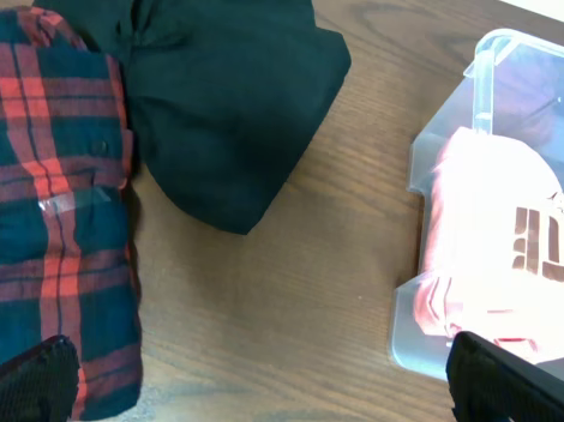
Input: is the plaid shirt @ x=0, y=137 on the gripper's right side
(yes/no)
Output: No
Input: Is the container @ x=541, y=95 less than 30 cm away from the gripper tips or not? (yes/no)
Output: No
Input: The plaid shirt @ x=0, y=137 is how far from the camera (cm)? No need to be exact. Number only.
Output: 27
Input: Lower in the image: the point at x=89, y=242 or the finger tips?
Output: The finger tips
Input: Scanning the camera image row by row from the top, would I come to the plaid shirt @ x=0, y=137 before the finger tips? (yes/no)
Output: Yes
